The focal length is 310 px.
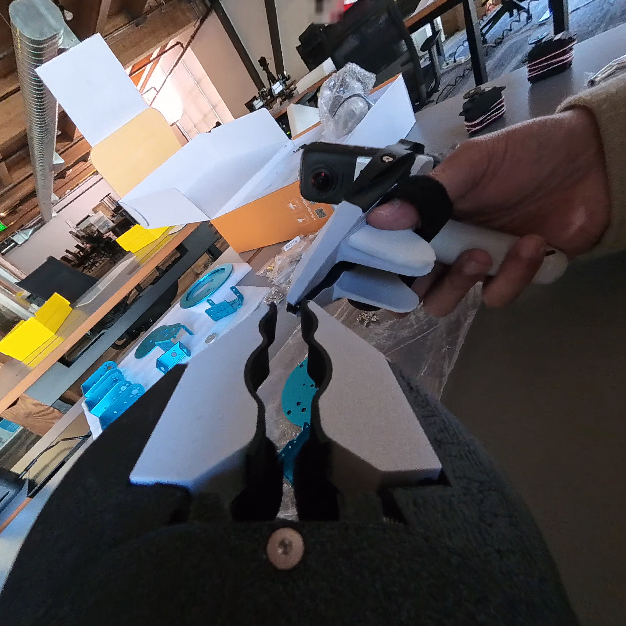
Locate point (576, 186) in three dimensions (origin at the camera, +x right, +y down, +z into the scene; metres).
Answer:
(0.140, -0.067, 0.182)

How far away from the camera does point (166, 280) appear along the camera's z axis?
1262 mm

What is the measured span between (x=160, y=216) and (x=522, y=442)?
76.7 centimetres

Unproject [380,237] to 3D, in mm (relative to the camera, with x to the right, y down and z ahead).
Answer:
(34, -39, 168)

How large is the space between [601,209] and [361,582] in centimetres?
21.8

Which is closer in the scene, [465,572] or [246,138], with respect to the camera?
[465,572]

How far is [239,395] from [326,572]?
0.150ft

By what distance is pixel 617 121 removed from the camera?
167 mm

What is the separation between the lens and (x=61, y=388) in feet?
3.434

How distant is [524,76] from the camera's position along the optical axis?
513mm

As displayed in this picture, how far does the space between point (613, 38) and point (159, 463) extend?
68.4cm

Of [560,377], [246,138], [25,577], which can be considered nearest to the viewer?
[25,577]

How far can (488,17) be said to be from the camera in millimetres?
3658

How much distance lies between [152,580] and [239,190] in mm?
715

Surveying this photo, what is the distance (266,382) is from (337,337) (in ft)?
0.729

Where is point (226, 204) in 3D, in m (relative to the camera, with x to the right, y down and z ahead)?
(-0.187, -0.226, 0.655)

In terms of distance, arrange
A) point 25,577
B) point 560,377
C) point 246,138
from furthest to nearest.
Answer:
point 246,138, point 560,377, point 25,577

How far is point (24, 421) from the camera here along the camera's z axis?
1.937 meters

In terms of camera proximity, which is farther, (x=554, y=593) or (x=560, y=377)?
(x=560, y=377)

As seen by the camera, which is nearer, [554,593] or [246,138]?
[554,593]

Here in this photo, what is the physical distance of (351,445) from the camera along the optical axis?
0.069m

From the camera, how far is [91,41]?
0.995m

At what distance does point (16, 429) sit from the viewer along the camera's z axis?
9.963 ft
